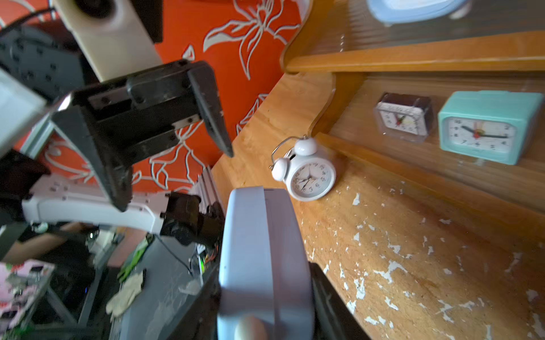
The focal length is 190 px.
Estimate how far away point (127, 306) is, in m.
0.627
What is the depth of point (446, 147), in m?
0.226
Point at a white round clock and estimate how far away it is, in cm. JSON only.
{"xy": [305, 170], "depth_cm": 30.1}
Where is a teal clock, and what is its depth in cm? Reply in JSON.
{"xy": [487, 121], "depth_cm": 17.5}
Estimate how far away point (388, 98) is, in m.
0.255
